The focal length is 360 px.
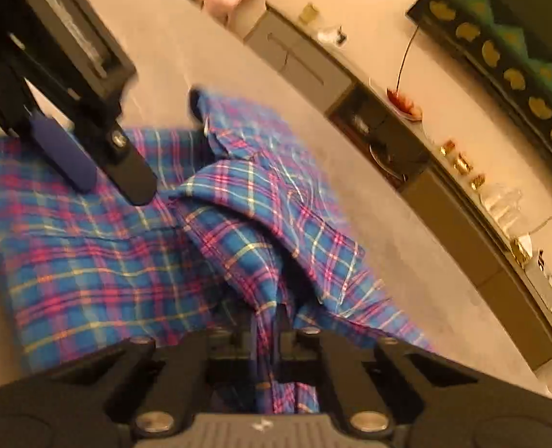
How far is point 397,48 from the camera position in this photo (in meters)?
1.773

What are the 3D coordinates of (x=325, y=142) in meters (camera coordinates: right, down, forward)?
(0.078, -0.129, 0.557)

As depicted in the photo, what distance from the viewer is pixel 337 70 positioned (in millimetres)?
1647

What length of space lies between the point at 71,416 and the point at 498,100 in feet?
6.599

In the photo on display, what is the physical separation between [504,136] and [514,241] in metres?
0.563

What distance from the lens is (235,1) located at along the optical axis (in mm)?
2031

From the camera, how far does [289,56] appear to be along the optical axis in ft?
5.726

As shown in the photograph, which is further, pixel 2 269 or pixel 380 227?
pixel 380 227

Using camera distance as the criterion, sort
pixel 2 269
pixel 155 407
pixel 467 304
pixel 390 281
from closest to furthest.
pixel 155 407, pixel 2 269, pixel 390 281, pixel 467 304

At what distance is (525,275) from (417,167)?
0.830 metres

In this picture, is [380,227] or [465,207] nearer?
[380,227]

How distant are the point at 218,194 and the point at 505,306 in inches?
70.89

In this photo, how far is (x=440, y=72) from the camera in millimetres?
1701

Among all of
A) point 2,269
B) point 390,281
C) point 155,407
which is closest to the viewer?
point 155,407

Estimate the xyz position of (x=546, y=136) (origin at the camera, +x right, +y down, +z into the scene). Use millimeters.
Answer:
(1377, -464, 1423)

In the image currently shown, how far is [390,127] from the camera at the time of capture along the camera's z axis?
5.892ft

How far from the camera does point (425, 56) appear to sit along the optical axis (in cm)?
171.2

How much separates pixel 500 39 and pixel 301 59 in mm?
1065

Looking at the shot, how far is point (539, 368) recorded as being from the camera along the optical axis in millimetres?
1458

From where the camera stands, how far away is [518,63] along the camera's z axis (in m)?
1.392

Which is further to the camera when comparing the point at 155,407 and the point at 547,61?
the point at 547,61

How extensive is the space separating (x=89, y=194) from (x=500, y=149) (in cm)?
199.1

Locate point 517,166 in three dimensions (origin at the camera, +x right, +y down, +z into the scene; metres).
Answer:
(1.302, -0.321, 1.619)
